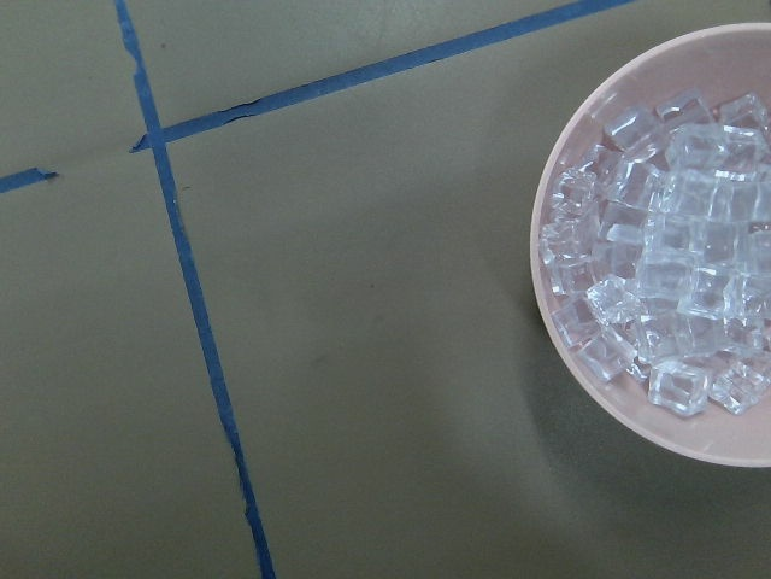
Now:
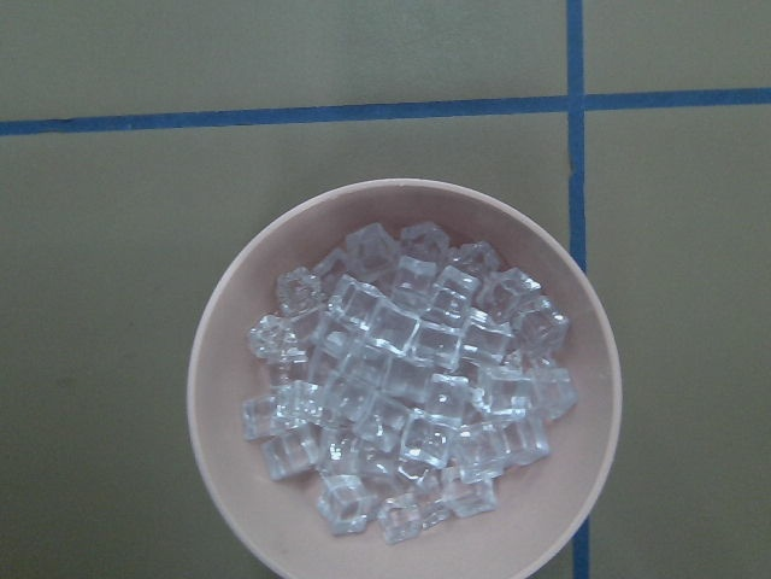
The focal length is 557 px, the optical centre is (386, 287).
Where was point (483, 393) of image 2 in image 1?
out of view
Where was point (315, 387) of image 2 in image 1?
[624, 281]
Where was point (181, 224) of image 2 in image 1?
[398, 174]
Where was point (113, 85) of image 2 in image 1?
[292, 54]
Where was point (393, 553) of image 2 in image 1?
[747, 421]
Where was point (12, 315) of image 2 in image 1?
[248, 309]
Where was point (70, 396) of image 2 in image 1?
[329, 373]
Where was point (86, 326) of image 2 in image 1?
[327, 300]
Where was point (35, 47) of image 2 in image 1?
[201, 38]
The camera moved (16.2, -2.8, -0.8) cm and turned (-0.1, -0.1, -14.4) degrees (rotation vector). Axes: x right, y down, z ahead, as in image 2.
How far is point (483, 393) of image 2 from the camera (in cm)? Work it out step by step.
In image 1: out of view, so can't triangulate
Depth ≈ 29.5 cm
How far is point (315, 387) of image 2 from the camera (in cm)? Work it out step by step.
In image 1: (624, 281)
Lens distortion: small
Without the rotation = (624, 281) rotated by (0.1, 0.1, 14.4) degrees = (619, 340)
Disparity in x = 619 - 315 = 304 px
Pixels from centre = 619 - 386 = 233 px
Depth = (focal length · move right - pixels from centre · move ahead) / disparity = (557 · 16.2 - 233 · (-0.8)) / 304 = (9023.4 - (-186.4)) / 304 = 9209.8 / 304 = 30.3 cm
